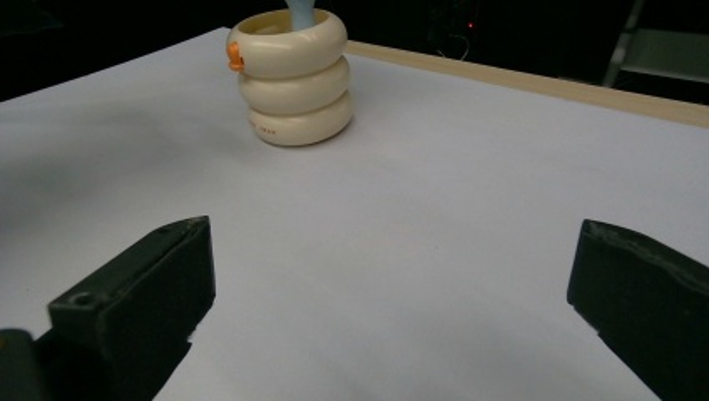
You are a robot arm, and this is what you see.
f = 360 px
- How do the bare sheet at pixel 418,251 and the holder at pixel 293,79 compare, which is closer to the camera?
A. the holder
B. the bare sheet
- B. the bare sheet
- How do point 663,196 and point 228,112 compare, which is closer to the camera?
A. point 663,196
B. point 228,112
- A. point 663,196
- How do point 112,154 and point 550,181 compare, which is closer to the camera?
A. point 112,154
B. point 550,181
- B. point 550,181
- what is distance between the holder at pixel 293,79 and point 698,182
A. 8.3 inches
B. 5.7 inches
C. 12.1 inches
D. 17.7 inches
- C. 12.1 inches
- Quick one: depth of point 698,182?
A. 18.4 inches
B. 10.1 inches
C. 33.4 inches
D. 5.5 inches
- B. 10.1 inches
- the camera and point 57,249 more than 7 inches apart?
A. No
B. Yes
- B. Yes
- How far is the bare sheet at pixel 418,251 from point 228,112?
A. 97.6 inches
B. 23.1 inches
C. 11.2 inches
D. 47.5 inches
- C. 11.2 inches
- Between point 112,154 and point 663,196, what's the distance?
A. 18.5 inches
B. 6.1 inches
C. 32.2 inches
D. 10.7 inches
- A. 18.5 inches
